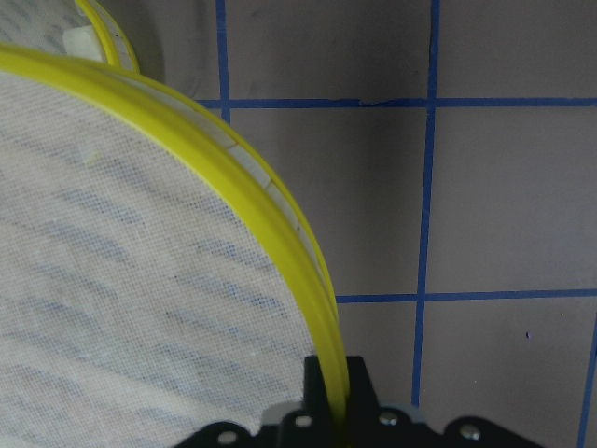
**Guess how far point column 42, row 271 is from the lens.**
approx. 14.8 cm

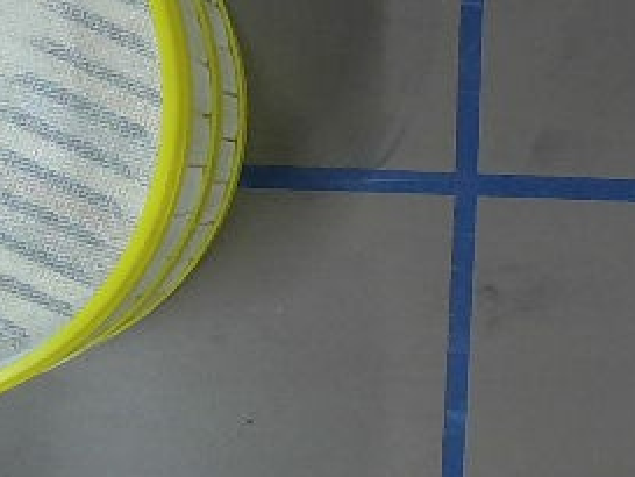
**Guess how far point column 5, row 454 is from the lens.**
approx. 49.4 cm

